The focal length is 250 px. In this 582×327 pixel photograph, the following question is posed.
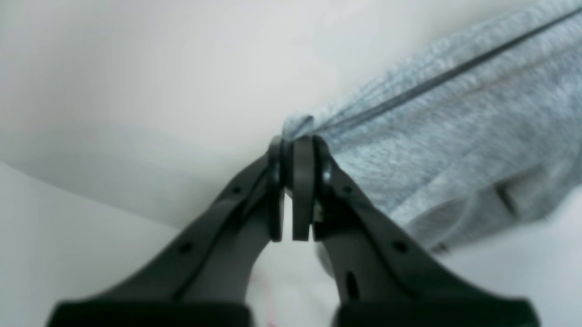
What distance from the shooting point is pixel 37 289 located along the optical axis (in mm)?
462

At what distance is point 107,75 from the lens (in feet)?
1.392

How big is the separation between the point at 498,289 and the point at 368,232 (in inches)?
14.54

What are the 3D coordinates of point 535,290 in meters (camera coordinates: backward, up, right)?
(-0.286, -0.148, 0.284)

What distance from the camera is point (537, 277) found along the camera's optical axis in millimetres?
291

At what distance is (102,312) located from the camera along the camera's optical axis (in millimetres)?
40

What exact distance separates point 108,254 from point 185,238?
2.242 ft

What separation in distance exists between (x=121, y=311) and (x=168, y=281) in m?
0.013

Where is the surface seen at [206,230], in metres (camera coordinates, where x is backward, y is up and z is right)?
(-0.067, -0.017, -0.024)

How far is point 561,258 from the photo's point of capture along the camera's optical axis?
0.935 ft

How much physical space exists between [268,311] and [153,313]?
524 millimetres

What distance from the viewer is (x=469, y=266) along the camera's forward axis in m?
0.342

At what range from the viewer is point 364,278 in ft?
0.227

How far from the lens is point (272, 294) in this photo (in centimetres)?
50.7

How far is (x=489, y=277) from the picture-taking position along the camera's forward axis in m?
0.323

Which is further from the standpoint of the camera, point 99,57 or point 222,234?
point 99,57

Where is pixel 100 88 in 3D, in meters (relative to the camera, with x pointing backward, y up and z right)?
(-0.437, 0.139, -0.350)

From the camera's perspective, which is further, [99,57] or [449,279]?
[99,57]

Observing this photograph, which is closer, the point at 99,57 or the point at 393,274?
the point at 393,274

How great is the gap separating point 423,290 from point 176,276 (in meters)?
0.052

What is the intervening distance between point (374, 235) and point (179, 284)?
0.156 ft
